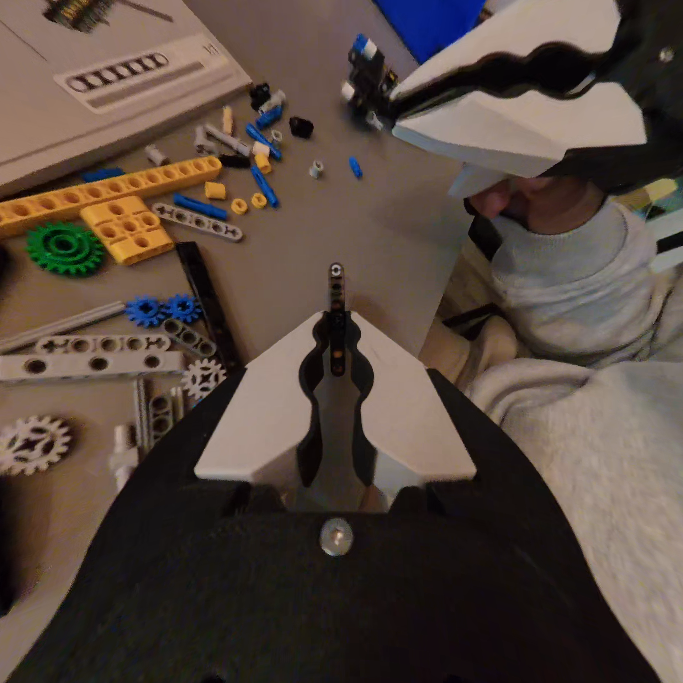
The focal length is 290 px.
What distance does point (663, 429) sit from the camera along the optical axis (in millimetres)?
170

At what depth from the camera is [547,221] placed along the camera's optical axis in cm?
19.2

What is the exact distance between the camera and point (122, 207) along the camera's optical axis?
12.1cm

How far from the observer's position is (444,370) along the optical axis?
24.1 cm

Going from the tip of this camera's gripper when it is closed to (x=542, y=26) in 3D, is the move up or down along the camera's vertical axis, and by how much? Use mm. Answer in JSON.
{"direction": "up", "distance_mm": 101}

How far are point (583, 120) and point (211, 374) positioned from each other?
17.6cm

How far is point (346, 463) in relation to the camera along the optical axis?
0.15 m

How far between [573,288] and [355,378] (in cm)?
22.0

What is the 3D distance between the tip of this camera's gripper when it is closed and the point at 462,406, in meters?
0.09

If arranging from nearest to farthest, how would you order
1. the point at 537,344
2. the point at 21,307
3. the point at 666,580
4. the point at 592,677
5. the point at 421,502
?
the point at 592,677 < the point at 421,502 < the point at 21,307 < the point at 666,580 < the point at 537,344

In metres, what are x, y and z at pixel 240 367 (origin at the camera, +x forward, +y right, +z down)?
(0.130, -0.046, 0.012)

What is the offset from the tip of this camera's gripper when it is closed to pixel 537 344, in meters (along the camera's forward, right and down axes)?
(0.136, 0.197, 0.017)

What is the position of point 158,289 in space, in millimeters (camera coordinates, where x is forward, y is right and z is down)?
(127, -81, -23)

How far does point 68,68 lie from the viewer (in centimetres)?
12.5

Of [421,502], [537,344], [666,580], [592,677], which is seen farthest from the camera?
[537,344]

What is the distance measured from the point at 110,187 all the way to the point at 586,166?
195 millimetres

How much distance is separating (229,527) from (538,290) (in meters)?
0.28

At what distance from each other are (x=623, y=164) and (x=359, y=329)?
0.12 metres

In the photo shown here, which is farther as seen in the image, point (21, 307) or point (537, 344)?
point (537, 344)

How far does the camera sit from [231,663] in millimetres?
38

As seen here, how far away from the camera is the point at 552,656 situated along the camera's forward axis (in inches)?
1.52

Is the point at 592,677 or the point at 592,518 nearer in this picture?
the point at 592,677

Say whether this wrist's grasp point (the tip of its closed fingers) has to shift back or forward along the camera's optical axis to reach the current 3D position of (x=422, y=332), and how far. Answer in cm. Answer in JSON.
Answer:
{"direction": "forward", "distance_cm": 6.2}

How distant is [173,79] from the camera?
0.15 m

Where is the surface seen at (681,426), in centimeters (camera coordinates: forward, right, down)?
(16.6, 19.7, 4.9)
